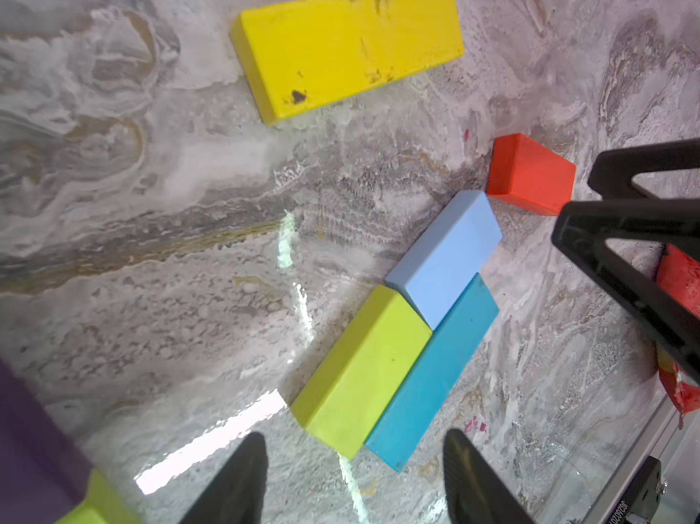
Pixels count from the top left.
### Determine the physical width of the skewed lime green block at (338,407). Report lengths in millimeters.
33

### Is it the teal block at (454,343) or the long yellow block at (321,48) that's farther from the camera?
teal block

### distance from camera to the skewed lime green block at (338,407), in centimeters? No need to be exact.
13

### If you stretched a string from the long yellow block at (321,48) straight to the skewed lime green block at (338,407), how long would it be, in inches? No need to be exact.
5

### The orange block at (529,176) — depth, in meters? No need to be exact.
0.17

